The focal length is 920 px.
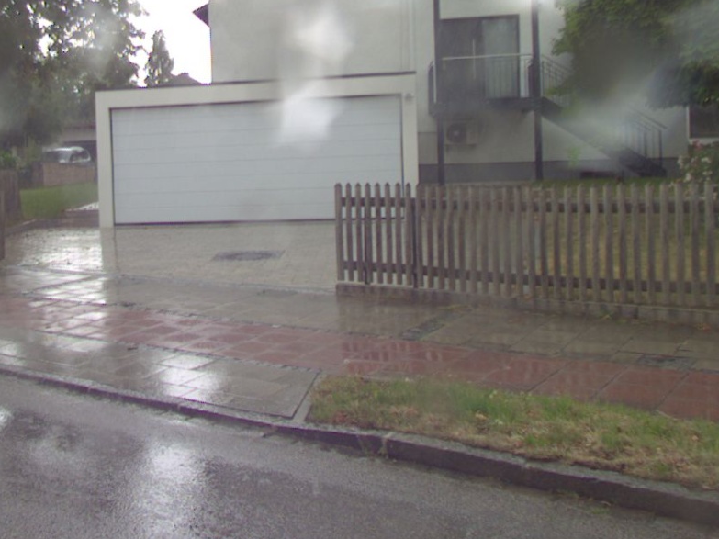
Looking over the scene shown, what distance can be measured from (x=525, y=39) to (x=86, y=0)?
10.4 meters

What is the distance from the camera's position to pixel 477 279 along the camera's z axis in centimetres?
896

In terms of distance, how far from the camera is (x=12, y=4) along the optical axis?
59.2ft

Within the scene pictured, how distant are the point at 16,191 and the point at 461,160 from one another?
10843 millimetres

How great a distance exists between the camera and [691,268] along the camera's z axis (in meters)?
8.14

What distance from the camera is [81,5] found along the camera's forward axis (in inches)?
762

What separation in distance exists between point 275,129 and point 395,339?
27.9ft

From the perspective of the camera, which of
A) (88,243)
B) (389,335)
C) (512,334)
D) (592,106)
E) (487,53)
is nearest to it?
(512,334)

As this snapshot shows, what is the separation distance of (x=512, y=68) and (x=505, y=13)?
4.18ft

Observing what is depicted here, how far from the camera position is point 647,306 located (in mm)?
8319

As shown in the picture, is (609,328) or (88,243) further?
(88,243)

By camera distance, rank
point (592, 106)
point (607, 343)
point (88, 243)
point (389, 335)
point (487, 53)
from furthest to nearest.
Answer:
point (487, 53) → point (592, 106) → point (88, 243) → point (389, 335) → point (607, 343)

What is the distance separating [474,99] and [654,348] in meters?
15.3

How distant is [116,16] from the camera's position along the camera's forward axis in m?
21.6

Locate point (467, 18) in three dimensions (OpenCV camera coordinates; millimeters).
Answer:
(2528, -5858, 22580)

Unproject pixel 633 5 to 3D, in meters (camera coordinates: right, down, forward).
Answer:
(3.13, -3.04, 11.44)

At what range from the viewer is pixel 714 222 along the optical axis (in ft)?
26.3

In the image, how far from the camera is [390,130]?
667 inches

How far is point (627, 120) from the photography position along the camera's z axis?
61.7 ft

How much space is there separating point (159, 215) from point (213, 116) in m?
2.12

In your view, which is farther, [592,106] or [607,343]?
[592,106]

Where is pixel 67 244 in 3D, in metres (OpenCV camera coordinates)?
(-4.87, -0.37, 14.82)

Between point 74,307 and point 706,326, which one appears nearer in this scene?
point 706,326
